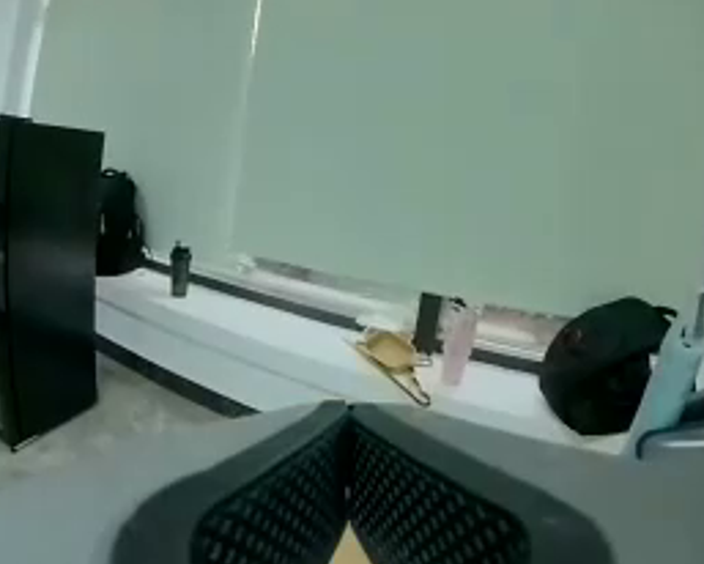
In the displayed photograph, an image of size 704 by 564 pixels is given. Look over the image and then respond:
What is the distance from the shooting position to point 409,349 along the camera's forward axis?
135.8 centimetres

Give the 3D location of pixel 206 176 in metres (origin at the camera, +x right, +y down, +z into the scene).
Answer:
(-0.609, -0.431, 1.630)

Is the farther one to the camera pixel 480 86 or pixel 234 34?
pixel 234 34

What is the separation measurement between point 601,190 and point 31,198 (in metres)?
1.682

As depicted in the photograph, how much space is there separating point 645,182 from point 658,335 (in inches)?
17.98

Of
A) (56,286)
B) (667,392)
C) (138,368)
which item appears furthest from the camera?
(138,368)

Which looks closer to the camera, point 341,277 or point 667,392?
point 667,392

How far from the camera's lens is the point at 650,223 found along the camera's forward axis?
109.7 centimetres

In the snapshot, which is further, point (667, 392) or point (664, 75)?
point (664, 75)

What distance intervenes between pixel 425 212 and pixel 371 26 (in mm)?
679

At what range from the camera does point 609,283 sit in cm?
117.9

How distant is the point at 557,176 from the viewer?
1164 mm

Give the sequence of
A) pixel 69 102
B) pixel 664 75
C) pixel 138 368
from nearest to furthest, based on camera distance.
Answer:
pixel 664 75
pixel 138 368
pixel 69 102

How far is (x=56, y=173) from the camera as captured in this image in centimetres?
105.0

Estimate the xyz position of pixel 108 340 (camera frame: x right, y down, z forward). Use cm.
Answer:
(-113.5, 30.7, 179.5)

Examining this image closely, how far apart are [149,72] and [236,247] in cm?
95.7

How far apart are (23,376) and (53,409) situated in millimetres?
206

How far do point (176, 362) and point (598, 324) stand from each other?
4.938ft

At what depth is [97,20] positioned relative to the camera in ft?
5.658

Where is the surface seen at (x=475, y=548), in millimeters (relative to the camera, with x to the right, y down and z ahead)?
(24, 52, 75)

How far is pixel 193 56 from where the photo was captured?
1.538 m

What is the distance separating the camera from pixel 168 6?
1.540 meters

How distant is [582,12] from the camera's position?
101.3cm
